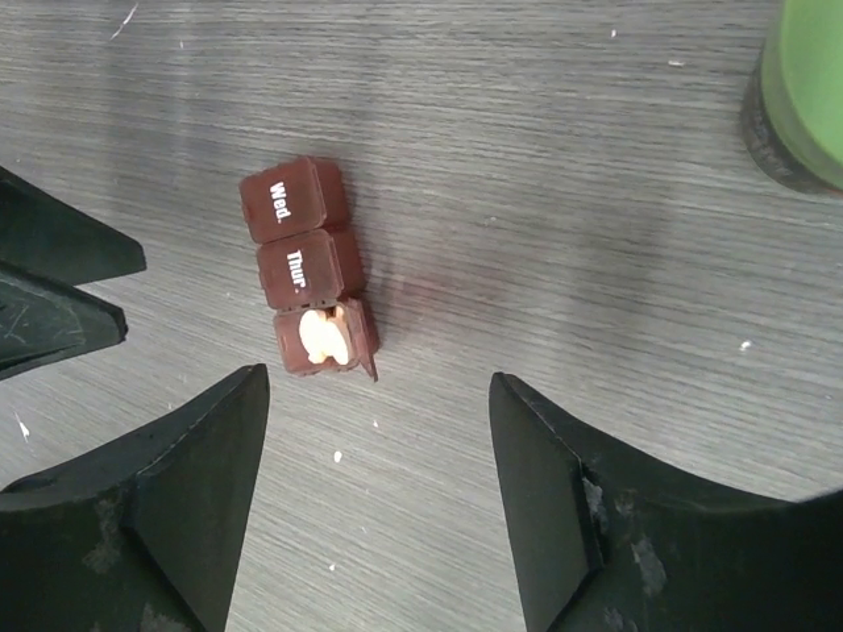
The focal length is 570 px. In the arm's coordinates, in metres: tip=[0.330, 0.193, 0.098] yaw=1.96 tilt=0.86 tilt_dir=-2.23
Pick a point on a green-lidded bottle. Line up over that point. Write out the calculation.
Green-lidded bottle: pixel (841, 102)
Going straight down, the gripper lands at: (485, 330)
Error right in the image ≈ 0.088 m
Error up in the image ≈ 0.058 m
Image right, in the arm's axes = (cos(yaw), sin(yaw)) = (cos(1.96), sin(1.96)) = (-0.379, 0.925)
Image up, in the arm's axes = (-sin(yaw), cos(yaw)) = (-0.925, -0.379)
Move = error right × image right + error up × image up = 0.088 × (-0.379, 0.925) + 0.058 × (-0.925, -0.379) = (-0.087, 0.059) m
New position = tip + move = (0.330, 0.193) + (-0.087, 0.059) = (0.243, 0.252) m
Distance to move = √((-0.087)² + 0.059²) = 0.105 m
Lined up before moving (within 0.02 m)? 0.105 ≥ 0.02, so no
